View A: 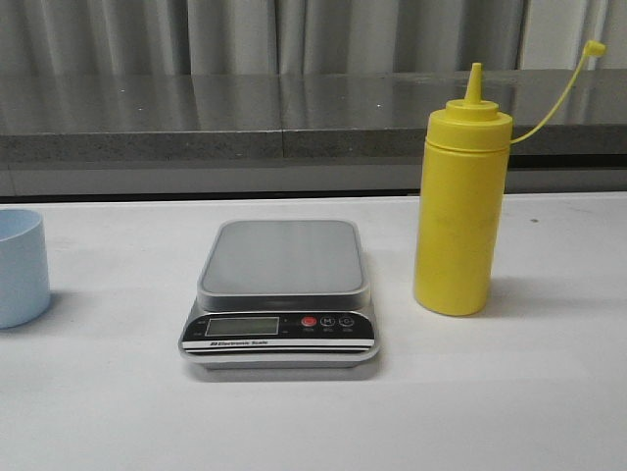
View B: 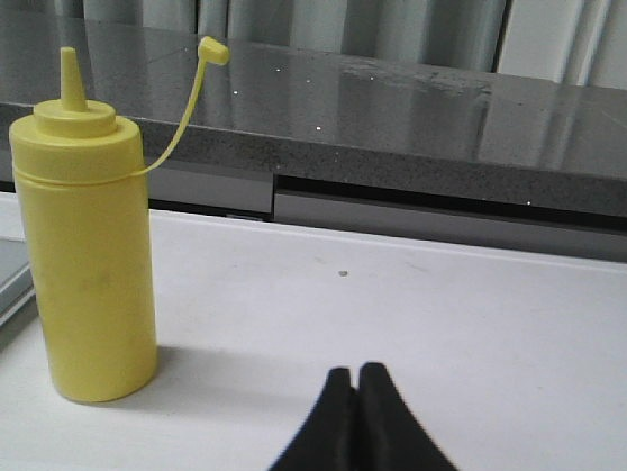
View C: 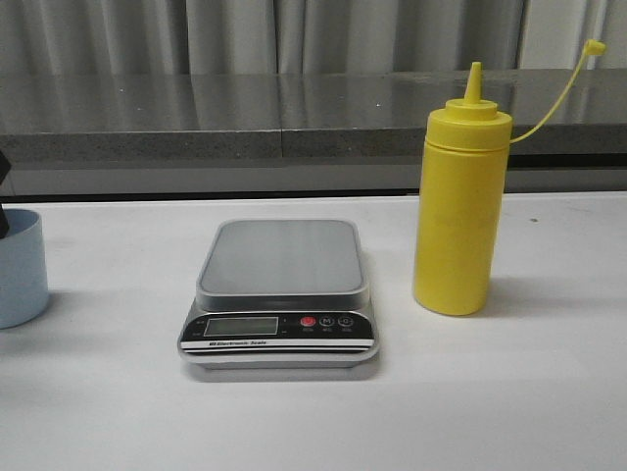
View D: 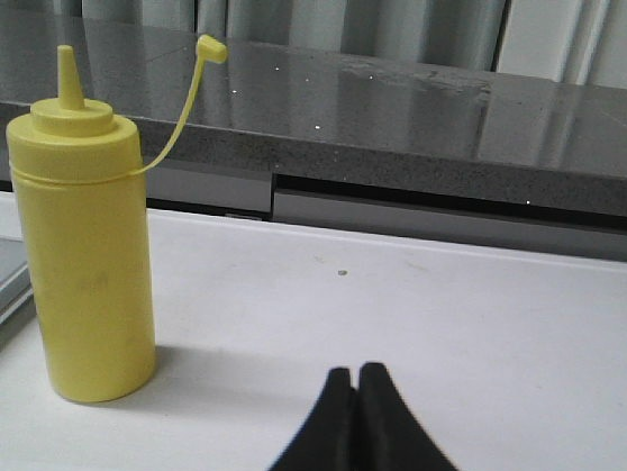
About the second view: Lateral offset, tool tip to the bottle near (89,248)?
left by 14.3 cm
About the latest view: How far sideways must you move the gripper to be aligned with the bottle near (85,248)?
left by 14.4 cm
